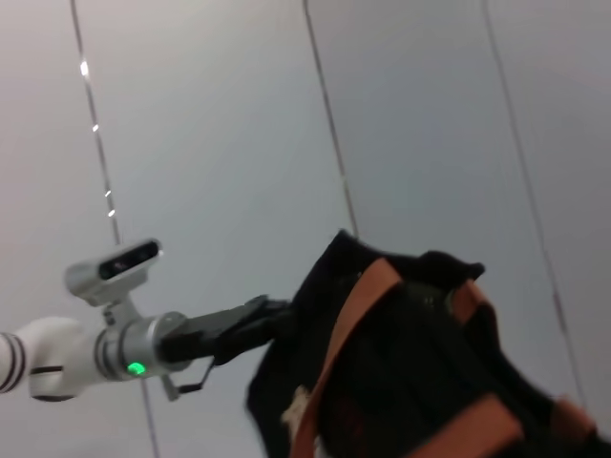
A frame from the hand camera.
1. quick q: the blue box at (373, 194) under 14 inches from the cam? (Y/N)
not in the image
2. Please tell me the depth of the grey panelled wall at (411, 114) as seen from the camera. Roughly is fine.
roughly 34 inches
